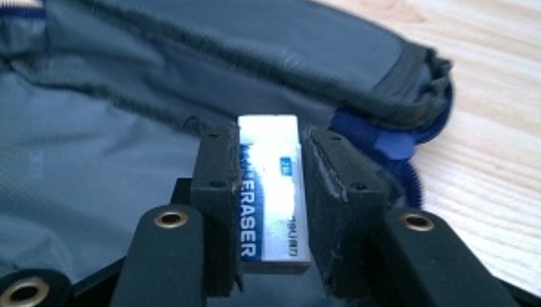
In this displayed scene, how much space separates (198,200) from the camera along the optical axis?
7.5 centimetres

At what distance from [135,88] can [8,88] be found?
0.214 feet

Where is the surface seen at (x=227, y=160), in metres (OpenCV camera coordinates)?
(-0.010, 0.002, 0.086)

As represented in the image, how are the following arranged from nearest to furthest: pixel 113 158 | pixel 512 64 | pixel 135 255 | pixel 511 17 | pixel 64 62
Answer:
pixel 135 255 < pixel 113 158 < pixel 64 62 < pixel 512 64 < pixel 511 17

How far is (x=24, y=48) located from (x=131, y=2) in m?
0.066

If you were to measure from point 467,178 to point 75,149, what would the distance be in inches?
6.91

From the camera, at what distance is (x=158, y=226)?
69mm

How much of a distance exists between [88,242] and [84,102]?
72 millimetres

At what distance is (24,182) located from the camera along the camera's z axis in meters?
0.157

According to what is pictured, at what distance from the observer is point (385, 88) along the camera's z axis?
15.3 cm

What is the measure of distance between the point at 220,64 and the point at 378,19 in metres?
0.125

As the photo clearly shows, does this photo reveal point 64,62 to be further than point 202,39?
Yes

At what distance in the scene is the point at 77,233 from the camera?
15.0 centimetres

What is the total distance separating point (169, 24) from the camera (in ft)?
0.527

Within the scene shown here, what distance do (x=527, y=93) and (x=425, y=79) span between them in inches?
3.09

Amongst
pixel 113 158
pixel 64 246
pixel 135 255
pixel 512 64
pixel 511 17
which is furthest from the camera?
pixel 511 17

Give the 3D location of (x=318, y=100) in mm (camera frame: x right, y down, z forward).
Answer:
(17, -19, 147)

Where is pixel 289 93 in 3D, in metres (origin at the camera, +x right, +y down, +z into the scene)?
(0.007, -0.023, 0.150)

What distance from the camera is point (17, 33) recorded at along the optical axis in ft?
0.609

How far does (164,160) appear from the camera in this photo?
0.562 feet

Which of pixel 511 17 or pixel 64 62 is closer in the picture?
pixel 64 62

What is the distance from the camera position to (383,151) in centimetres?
14.3
